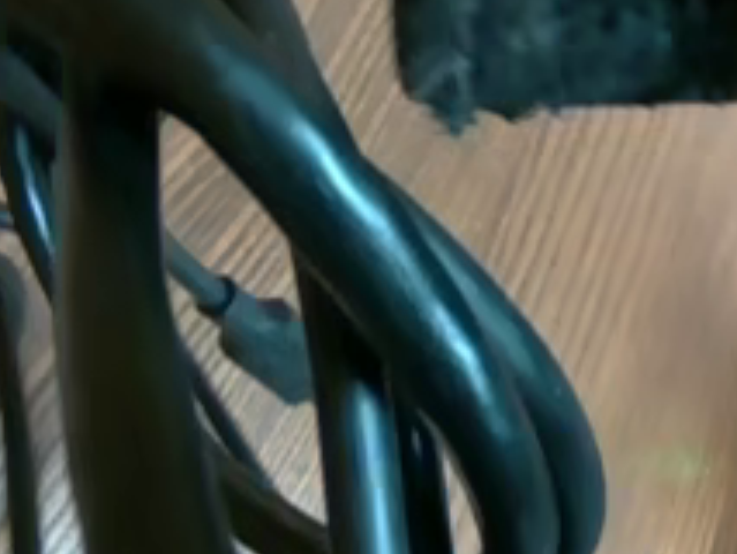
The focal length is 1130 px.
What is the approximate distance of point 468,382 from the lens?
69 mm

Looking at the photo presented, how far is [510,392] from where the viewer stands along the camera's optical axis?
0.232ft

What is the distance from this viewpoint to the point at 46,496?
24.6 cm

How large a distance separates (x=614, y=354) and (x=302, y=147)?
0.347m

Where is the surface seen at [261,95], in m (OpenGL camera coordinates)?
(-0.006, 0.011, -0.068)

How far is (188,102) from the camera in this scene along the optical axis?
68 mm

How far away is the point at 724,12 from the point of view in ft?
0.357

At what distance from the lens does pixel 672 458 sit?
42.4 centimetres

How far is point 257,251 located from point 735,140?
0.267 m

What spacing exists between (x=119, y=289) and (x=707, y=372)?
413 mm

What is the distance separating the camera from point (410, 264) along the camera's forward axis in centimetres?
6.9

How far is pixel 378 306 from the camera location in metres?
0.069

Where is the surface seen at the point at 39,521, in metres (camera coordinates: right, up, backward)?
(-0.070, -0.052, -0.244)

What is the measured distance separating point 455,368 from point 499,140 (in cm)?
30.3

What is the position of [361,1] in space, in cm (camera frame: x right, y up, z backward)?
(-0.1, 7.8, -32.7)

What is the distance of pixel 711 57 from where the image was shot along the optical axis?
0.369 feet

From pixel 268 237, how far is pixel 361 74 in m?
0.060

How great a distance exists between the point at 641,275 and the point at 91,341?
375 mm
